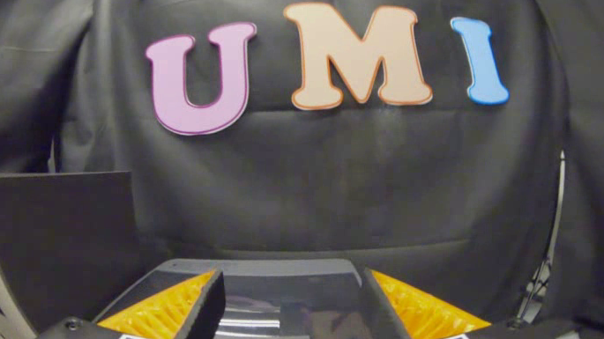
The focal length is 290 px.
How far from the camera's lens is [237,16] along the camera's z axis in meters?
0.608

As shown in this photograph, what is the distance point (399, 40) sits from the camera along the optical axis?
602 mm

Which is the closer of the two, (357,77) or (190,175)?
(357,77)

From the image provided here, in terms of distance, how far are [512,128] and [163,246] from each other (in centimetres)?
102.5

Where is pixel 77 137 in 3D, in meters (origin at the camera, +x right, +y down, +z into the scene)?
(-0.627, -0.097, 0.625)

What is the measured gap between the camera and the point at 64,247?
0.258 metres

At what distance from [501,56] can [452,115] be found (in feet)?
1.007

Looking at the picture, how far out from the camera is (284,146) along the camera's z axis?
2.082 ft

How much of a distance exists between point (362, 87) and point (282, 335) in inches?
21.91

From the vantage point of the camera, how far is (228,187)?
0.661 metres

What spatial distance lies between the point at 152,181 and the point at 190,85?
0.299m

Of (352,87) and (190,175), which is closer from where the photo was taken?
(352,87)

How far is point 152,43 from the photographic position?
2.097 ft

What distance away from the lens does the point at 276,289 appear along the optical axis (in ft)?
1.374

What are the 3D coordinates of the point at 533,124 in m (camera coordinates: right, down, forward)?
(0.676, -0.145, 0.633)

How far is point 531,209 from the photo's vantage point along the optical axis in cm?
65.0
